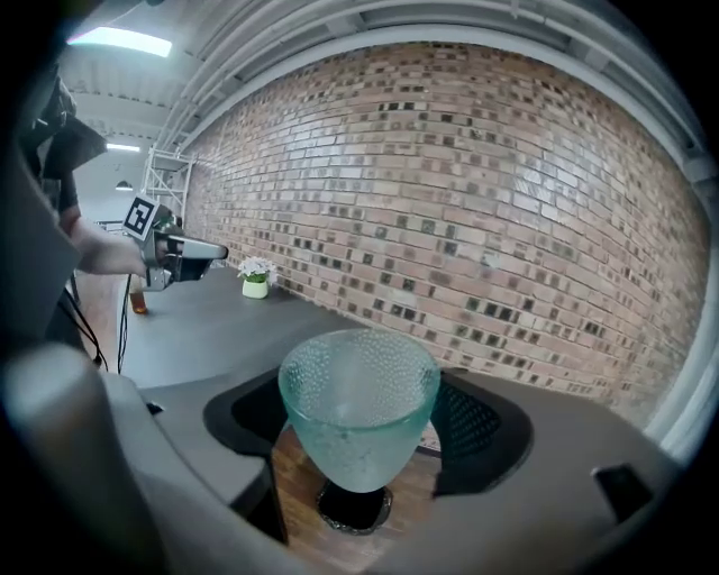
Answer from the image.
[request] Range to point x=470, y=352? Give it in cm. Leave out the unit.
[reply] 60.0
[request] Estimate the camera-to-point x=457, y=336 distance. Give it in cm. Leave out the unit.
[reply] 61.4
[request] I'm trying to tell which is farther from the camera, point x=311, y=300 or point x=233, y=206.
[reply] point x=233, y=206
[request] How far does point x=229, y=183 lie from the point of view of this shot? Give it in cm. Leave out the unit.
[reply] 105.0
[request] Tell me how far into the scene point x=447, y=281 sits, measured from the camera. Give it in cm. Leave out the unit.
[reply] 60.2
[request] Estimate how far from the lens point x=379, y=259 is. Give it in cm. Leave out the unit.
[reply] 69.4
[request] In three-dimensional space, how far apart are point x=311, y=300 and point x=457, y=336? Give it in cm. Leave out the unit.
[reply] 71.0
